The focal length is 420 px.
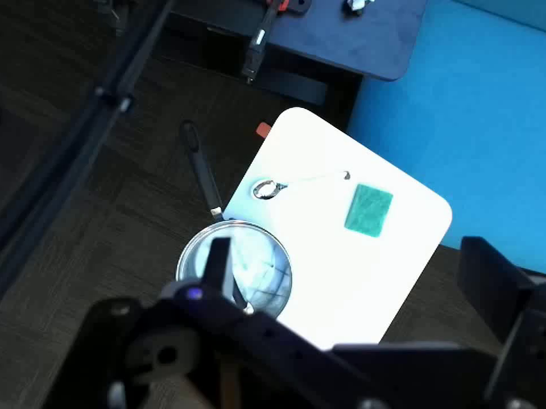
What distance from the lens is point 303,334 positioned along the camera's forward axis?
74.9 cm

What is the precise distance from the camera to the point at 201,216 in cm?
130.2

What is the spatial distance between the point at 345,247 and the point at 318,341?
17.7 centimetres

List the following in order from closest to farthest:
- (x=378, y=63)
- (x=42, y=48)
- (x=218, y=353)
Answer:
1. (x=218, y=353)
2. (x=378, y=63)
3. (x=42, y=48)

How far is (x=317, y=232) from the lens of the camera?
73.1 cm

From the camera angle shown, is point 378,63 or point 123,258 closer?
point 378,63

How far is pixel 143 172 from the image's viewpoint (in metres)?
1.27

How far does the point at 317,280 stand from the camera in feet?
2.43

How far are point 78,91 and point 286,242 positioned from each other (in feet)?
2.91

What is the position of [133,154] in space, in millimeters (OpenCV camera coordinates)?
(-423, -151, 1262)

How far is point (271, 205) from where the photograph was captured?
0.72m

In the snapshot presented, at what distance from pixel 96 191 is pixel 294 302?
80.2 centimetres

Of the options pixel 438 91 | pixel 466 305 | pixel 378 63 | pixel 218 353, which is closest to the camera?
pixel 218 353

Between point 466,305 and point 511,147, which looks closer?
point 511,147

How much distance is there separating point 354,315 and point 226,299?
68.3 cm

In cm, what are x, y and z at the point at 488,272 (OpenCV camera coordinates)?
(7.1, 2.2, 13.8)

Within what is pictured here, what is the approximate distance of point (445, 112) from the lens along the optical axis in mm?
907

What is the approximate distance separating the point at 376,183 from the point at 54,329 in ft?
3.63

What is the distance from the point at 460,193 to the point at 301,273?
0.44 meters

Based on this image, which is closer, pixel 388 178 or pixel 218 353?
pixel 218 353

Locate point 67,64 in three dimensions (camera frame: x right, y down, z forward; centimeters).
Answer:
(-61.0, -41.6, 122.9)

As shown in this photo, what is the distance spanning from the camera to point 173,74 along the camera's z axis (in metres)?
1.26

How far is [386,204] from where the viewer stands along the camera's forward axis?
723 millimetres
